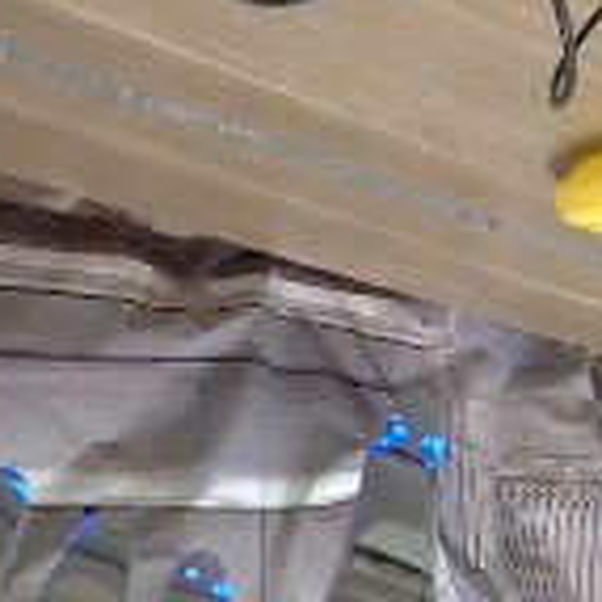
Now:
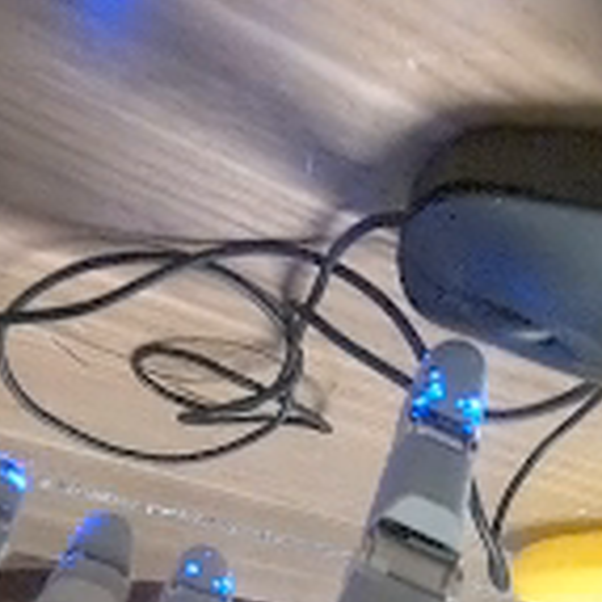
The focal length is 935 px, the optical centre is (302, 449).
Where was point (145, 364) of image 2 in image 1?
out of view
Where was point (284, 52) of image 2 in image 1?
out of view
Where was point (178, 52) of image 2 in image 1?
out of view
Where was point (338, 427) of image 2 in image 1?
out of view
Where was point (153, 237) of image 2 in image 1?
out of view
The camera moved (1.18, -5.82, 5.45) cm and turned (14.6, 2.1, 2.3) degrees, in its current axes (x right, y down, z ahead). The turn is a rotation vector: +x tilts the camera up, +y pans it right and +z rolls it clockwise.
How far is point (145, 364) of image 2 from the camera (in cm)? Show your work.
In image 1: out of view, so can't triangulate
Estimated depth: about 30.0 cm
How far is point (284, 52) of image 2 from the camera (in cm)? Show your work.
In image 1: out of view, so can't triangulate
Estimated depth: about 15.5 cm
